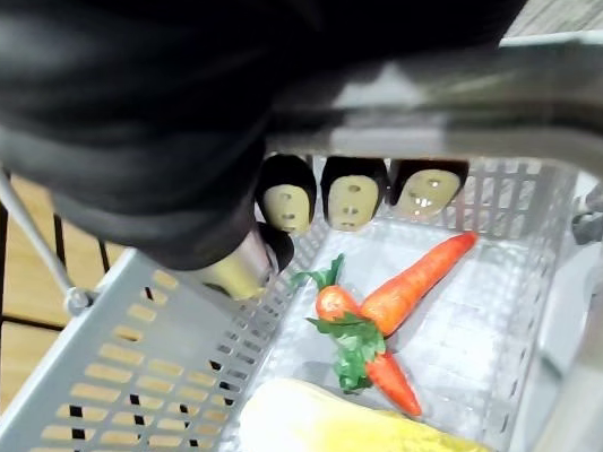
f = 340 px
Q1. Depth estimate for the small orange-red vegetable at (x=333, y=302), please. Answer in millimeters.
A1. 321 mm

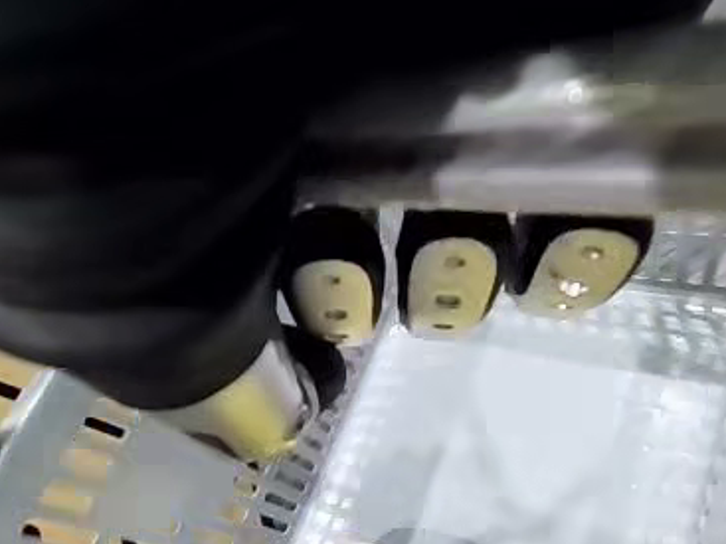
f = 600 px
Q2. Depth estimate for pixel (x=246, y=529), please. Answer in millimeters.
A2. 318 mm

